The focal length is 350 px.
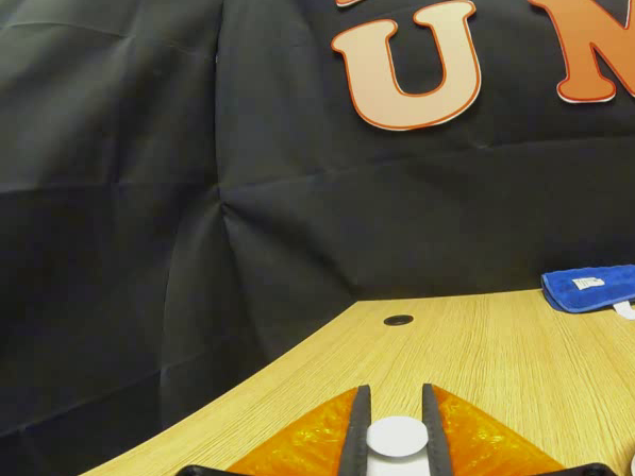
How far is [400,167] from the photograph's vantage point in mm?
642

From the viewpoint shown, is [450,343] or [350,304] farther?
[350,304]

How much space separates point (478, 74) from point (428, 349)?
1.850ft

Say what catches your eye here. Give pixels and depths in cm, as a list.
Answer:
- teacup lid [398, 471]: 8.6 cm
- table [520, 359]: 35.1 cm

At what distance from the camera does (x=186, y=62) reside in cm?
63.2

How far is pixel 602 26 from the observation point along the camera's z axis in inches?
13.50

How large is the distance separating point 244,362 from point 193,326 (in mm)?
177

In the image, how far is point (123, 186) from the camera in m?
0.523

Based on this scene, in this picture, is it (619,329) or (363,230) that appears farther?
(363,230)

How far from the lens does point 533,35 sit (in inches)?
17.26

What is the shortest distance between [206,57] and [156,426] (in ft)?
2.890

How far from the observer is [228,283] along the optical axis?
2.374 ft

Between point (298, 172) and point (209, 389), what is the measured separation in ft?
1.784

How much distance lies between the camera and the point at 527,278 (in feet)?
1.902

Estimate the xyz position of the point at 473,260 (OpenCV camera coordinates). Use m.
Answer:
(0.309, 0.052, 0.624)

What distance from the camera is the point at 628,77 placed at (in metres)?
0.352

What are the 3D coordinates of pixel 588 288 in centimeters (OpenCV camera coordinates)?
(47.0, 10.2, 45.3)

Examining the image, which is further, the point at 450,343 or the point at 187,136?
the point at 187,136
